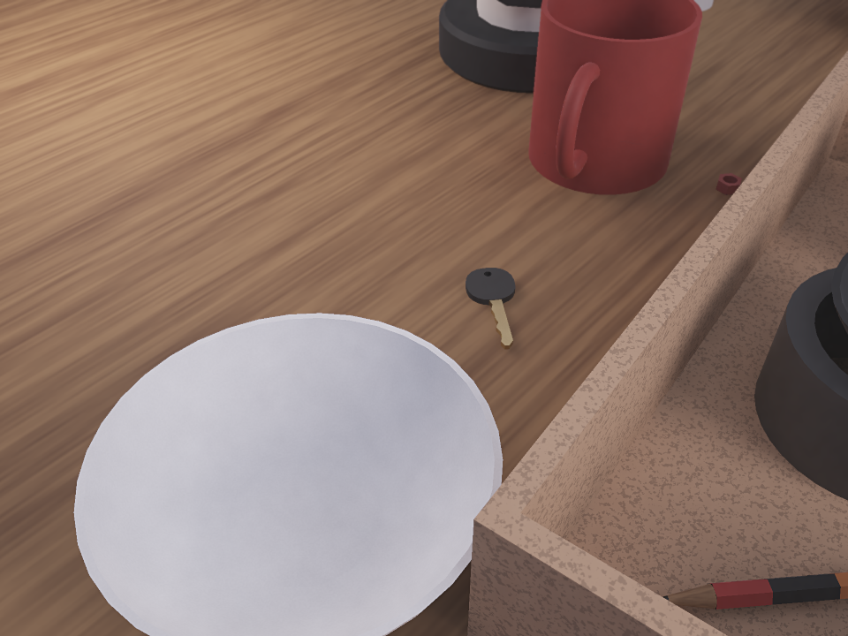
So how far away from us is the bowl at pixel [288, 482] in this picture (metres)? Round it. Just the number. 0.33
Which is farther from the spot the photo was taken from, pixel [702, 607] or the key at pixel [494, 295]? key at pixel [494, 295]
Which has the larger depth value, the mug at pixel [617, 91] or pixel [799, 627]? mug at pixel [617, 91]
From the camera's point of view, is pixel [568, 524] more than 0.53 metres away? No.
Is the nut at pixel [728, 184] out past 0.9 metres from the camera? No.
In this picture, how far from the camera is pixel [763, 295] (metres)? Round it. Just the number. 0.41
Work out how far pixel [657, 567] is from the camera's viewpoint. Give it in metres. Round it. Just the number. 0.30
Which one is more distant from the lens: pixel [50, 203] or pixel [565, 565]? pixel [50, 203]
